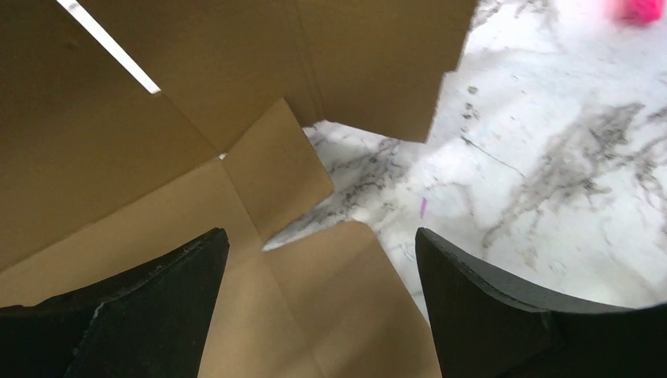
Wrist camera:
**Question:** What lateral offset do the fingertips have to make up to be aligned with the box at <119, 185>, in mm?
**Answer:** 108 mm left

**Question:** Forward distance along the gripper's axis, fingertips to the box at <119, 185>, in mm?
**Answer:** ~37 mm

